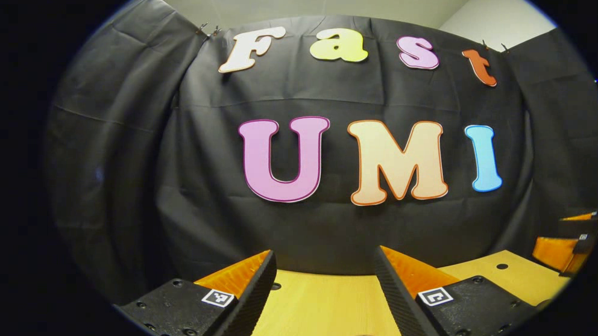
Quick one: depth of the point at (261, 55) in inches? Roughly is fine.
28 in
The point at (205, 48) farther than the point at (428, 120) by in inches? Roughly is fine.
8 in
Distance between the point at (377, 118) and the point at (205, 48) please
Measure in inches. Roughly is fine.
38 in
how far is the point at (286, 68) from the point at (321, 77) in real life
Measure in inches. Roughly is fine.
6 in
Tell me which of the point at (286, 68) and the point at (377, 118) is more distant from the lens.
the point at (286, 68)
